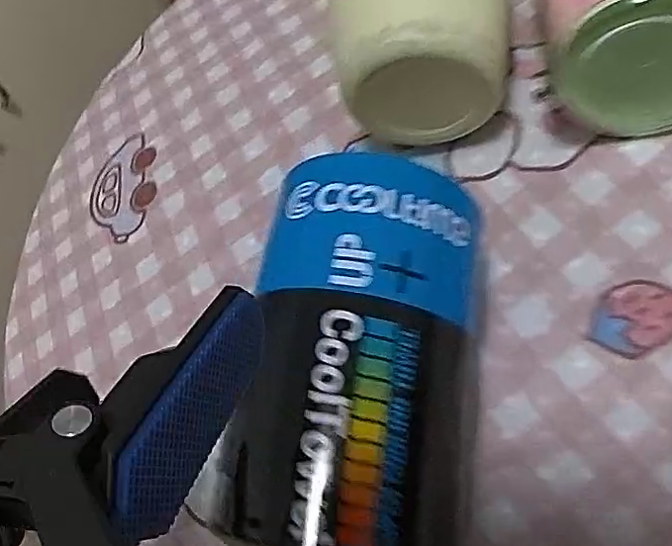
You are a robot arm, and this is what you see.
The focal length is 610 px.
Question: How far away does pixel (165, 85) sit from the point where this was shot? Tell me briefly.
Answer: From the viewpoint of this photo, pixel (165, 85) is 0.341 m away.

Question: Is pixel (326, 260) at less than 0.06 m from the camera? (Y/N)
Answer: N.

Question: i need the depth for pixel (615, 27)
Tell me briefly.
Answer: In this image, the depth of pixel (615, 27) is roughly 0.161 m.

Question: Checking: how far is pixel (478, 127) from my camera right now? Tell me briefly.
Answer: Pixel (478, 127) appears at a camera distance of 0.221 m.

